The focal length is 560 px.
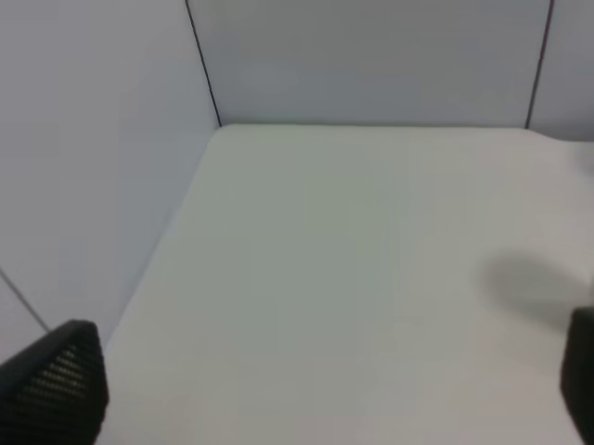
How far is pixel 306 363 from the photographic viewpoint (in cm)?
46.4

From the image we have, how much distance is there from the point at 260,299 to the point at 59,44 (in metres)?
0.27

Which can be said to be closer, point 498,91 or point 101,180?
point 101,180

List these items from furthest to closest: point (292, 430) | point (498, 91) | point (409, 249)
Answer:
point (498, 91), point (409, 249), point (292, 430)

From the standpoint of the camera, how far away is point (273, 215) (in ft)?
2.02

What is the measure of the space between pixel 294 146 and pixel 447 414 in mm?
401

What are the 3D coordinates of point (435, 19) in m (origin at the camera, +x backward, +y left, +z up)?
(-0.637, -0.156, 0.224)

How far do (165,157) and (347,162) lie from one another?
0.698ft

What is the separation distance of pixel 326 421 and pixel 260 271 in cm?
17.3

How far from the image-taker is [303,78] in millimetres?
731

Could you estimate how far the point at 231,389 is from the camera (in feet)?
1.49

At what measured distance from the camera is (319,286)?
52.7 centimetres

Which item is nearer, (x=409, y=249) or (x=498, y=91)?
(x=409, y=249)

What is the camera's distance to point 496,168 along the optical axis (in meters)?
0.63

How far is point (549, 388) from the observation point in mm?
423

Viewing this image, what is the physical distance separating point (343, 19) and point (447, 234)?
0.28m

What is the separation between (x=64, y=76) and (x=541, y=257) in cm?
44.4

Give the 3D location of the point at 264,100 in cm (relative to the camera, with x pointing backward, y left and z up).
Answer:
(-76.9, 4.2, 16.2)

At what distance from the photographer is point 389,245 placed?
1.831 feet

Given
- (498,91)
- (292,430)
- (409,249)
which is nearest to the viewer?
(292,430)

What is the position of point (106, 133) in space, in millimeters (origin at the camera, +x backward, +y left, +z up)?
(-523, 174, 79)

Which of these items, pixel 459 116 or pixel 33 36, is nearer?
pixel 33 36

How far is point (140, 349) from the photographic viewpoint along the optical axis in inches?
19.57
